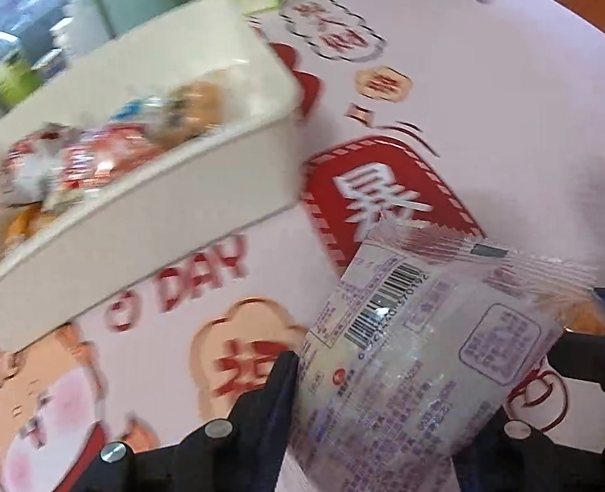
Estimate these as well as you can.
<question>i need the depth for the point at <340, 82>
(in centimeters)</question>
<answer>The estimated depth of the point at <340, 82> from the camera is 31.8 cm.</answer>
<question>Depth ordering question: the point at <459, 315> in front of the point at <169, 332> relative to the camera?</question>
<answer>Yep.</answer>
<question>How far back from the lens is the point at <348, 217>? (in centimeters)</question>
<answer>The depth of the point at <348, 217> is 24.0 cm.</answer>
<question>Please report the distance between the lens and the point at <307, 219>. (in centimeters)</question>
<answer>Relative to the camera, the point at <307, 219> sits at a depth of 24.5 cm.</answer>
